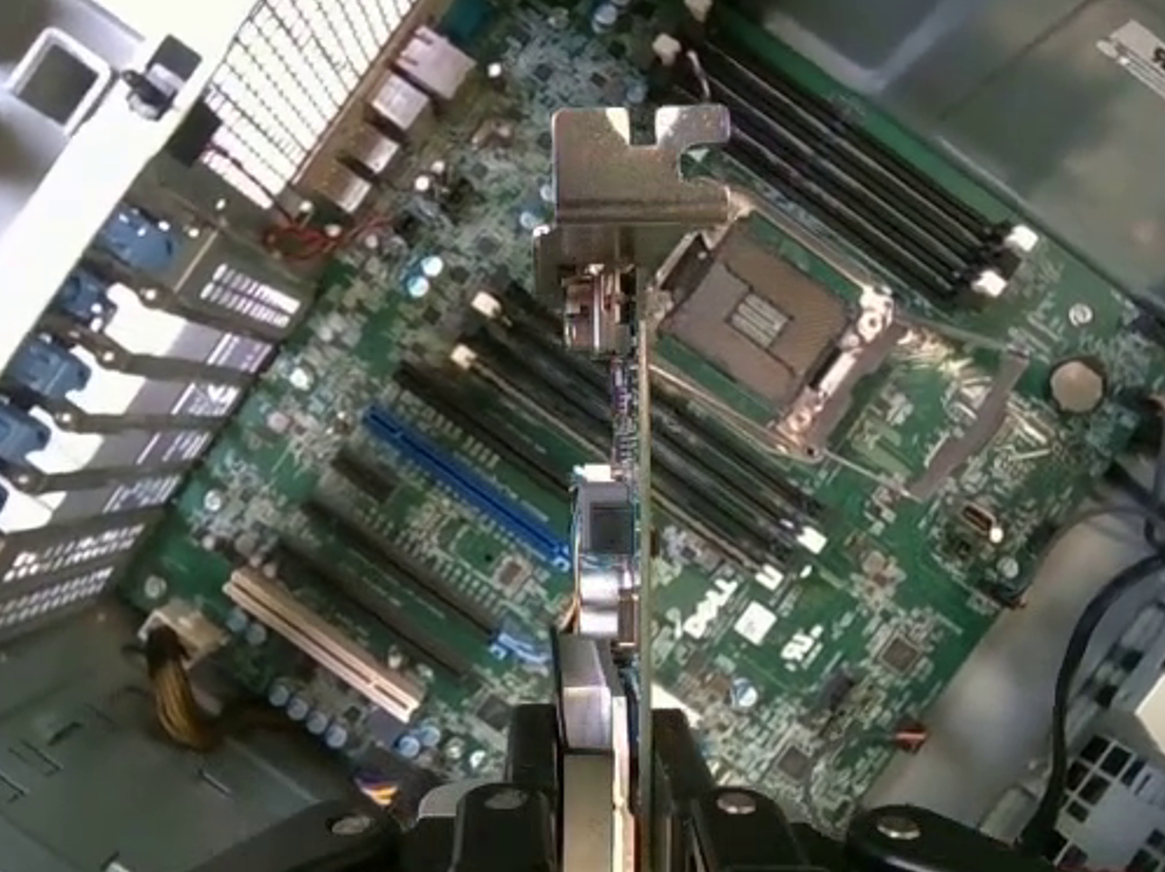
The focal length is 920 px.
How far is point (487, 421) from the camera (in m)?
0.349
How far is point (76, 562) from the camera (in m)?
0.307
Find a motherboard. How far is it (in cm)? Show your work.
Position in the image: (901, 384)
Opposite edges: (333, 251), (959, 665)
Apparent span = √((959 - 333)² + (665 - 251)²) = 751 px
True span ≈ 28.9 cm
Depth = focal length × true span / apparent span = 920 × 28.9 / 751 = 35.4 cm
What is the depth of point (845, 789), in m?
0.354
